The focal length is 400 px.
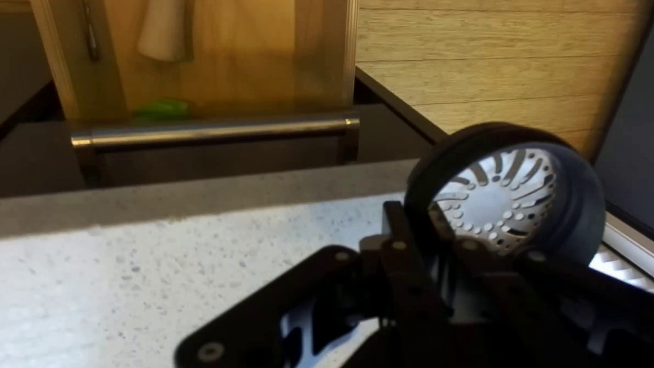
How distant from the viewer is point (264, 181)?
8.61 inches

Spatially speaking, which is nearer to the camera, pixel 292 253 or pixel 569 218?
pixel 569 218

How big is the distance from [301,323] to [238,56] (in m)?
0.408

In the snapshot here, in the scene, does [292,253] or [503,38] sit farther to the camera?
[503,38]

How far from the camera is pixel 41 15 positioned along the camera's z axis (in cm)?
32.0

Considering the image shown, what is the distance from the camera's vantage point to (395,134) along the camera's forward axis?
332mm

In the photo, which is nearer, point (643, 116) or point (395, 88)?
point (395, 88)

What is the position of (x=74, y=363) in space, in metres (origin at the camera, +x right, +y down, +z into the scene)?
(-0.133, 0.095, 0.215)

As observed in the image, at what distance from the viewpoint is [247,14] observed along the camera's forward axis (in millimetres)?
437

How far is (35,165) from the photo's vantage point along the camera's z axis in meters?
0.263

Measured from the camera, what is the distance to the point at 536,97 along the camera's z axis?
1.363 meters

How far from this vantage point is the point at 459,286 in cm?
11.6

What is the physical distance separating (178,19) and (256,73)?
0.326 feet

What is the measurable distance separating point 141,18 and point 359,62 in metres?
0.789

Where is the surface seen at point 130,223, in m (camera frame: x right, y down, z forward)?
(-0.090, 0.018, 0.187)

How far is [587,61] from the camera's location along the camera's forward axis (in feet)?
4.415

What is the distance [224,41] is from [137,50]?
89mm

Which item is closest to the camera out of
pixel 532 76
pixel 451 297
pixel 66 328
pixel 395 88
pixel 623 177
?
pixel 451 297

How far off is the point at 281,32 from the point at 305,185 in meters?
0.293

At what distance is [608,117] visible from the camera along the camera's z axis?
1.505 metres

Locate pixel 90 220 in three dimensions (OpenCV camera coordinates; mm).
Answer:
(-108, 17, 186)

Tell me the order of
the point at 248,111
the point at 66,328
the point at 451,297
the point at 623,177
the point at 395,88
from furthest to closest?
the point at 623,177 > the point at 395,88 > the point at 248,111 > the point at 66,328 > the point at 451,297

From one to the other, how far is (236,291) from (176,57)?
28.7 cm
